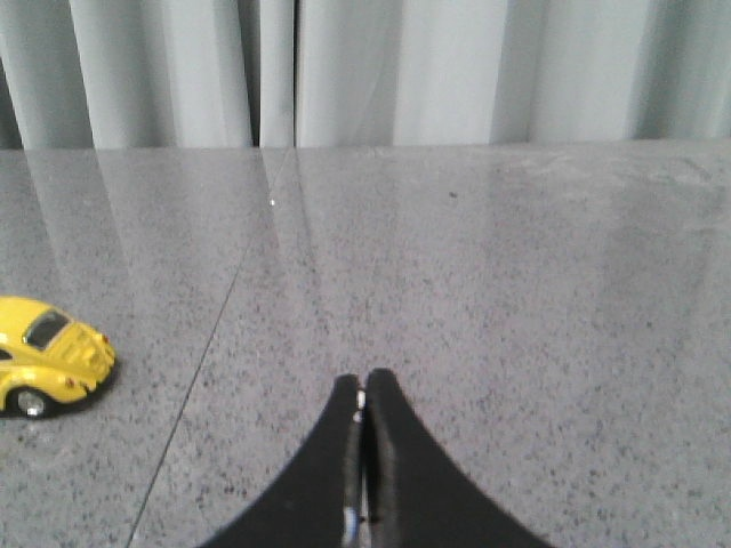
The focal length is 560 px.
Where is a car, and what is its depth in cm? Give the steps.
Pixel: (57, 359)
Edge pixels: (58, 308), (58, 405)
Span in the image = 405 - 308 = 97 px
Physical span ≈ 4.6 cm
Distance from the camera = focal length * physical span / span in the image = 560 * 4.6 / 97 = 26.6 cm
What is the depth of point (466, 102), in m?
0.67
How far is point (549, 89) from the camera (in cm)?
67.1
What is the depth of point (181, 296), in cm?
34.4
